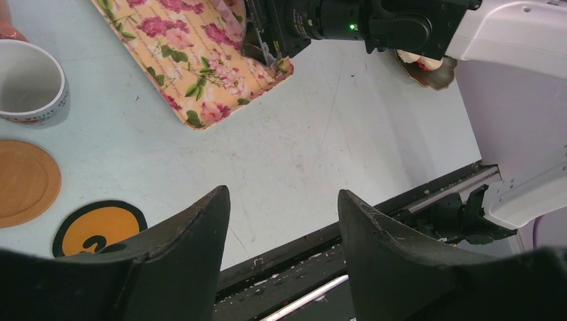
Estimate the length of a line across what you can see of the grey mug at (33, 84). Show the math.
Real span ≈ 6.8 cm
Edges: (33, 45), (33, 122)
Apparent span = 122 - 45 = 77 px
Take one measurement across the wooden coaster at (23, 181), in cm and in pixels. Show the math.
Real span ≈ 8.0 cm
Edges: (30, 144), (30, 219)
Apparent span = 219 - 144 = 75 px
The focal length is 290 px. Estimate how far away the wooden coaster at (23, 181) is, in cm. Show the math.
Distance from the camera = focal length · real span / apparent span = 290 · 8.0 / 75 = 30.9 cm
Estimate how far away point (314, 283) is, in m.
0.44
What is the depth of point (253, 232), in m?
0.41
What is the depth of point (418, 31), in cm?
25.7
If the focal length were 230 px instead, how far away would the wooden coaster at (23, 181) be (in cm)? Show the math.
Distance from the camera = focal length · real span / apparent span = 230 · 8.0 / 75 = 24.5 cm
